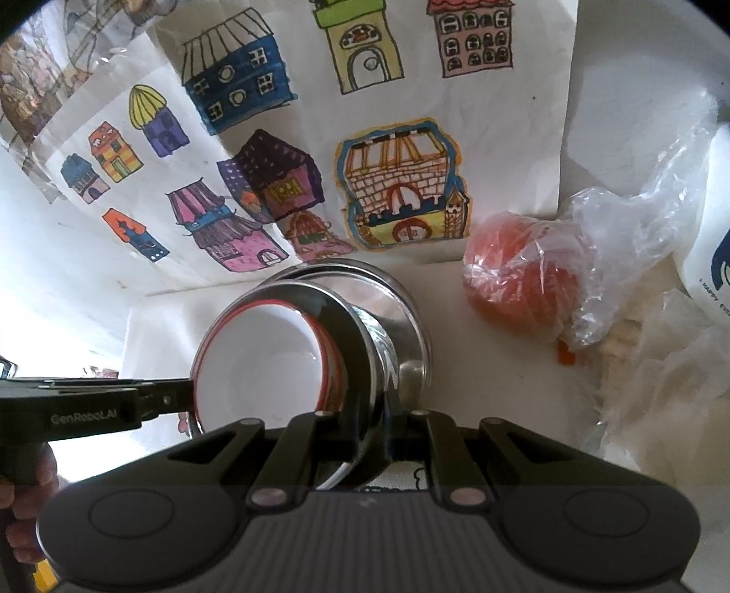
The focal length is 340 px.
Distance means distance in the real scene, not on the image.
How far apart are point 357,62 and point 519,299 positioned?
5.52 inches

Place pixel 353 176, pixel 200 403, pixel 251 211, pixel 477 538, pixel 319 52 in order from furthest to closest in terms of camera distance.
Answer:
pixel 251 211 > pixel 353 176 > pixel 200 403 > pixel 319 52 > pixel 477 538

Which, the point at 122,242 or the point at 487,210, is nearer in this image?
the point at 487,210

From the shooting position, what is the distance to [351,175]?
0.622 ft

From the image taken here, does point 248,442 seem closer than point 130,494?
No

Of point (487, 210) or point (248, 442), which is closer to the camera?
point (248, 442)

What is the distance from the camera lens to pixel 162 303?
1.070 ft

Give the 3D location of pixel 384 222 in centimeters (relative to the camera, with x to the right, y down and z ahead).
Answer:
(1.0, -6.1, 21.7)

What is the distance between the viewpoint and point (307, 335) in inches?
6.14

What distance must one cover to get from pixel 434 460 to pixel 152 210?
265mm

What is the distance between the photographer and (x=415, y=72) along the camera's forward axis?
0.421 ft

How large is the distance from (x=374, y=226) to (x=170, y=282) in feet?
0.791

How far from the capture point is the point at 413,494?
56 millimetres

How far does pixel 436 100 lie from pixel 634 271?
136 millimetres

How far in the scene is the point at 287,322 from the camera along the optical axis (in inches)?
6.38

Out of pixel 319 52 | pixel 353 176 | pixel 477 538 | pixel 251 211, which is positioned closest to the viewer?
pixel 477 538

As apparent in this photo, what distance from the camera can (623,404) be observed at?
5.03 inches

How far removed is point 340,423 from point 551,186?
0.178 meters

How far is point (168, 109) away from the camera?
13.8cm

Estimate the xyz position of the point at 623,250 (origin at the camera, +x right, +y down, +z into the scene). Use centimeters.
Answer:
(13.3, -3.4, 13.8)

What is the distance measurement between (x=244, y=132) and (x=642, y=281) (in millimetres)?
233

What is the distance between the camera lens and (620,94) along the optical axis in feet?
0.356

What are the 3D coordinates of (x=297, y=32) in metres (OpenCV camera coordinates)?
(-0.033, -0.127, 0.109)
